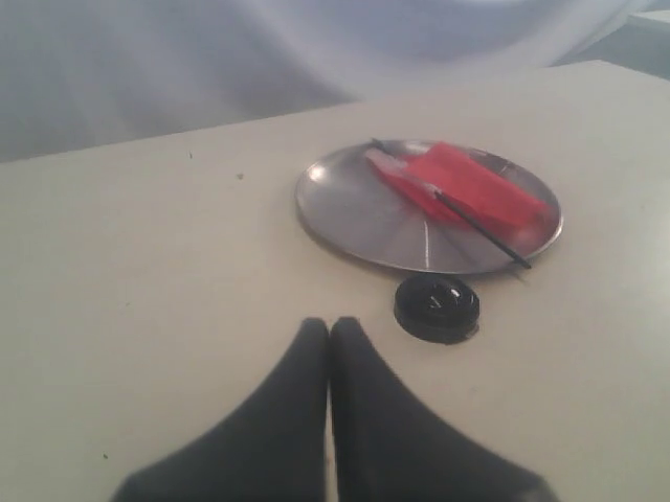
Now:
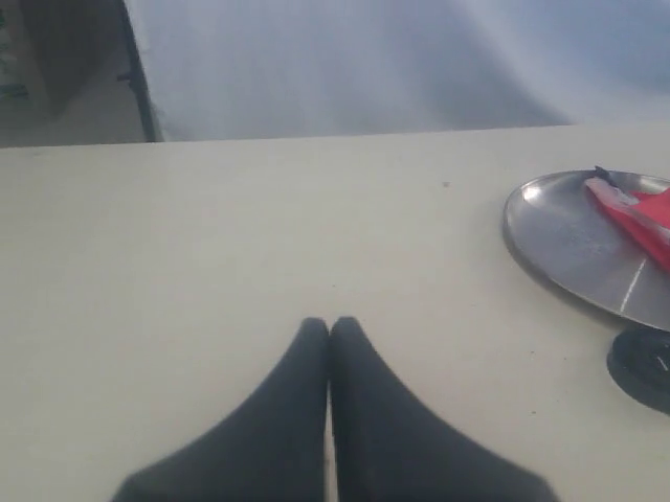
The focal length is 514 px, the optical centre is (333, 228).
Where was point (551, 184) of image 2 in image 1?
[333, 162]
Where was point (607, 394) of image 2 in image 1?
[397, 340]
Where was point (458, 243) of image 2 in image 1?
[256, 232]
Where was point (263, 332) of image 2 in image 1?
[48, 374]
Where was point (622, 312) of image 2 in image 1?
[405, 265]
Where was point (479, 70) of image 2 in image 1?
[265, 61]
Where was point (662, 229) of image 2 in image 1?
[428, 185]
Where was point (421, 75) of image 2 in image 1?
[208, 71]
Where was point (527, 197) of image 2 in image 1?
[313, 177]
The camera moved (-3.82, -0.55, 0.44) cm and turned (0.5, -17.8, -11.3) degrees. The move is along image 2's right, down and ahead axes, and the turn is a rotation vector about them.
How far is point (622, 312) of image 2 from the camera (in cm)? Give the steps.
Same point in image 1: (405, 265)
Lens distortion: small
Corrected for the turn = (405, 265) rotated by (-0.5, 17.8, 11.3) degrees = (570, 305)
Parallax in x = 570 - 622 = -52 px
Pixels from centre = 570 - 333 = 237 px
Depth = (focal length * move right - pixels from centre * move ahead) / parallax = (514 * (-3.82) - 237 * 0.44) / (-52) = (-1963.48 - 104.28) / (-52) = -2067.76 / (-52) = 39.8 cm
